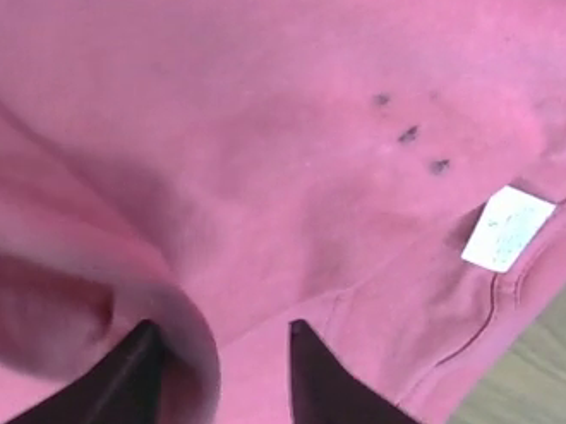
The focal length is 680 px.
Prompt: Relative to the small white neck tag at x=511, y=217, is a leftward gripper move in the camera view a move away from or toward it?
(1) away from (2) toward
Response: 1

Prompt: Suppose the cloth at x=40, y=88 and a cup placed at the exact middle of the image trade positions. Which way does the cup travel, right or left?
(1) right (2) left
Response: 2

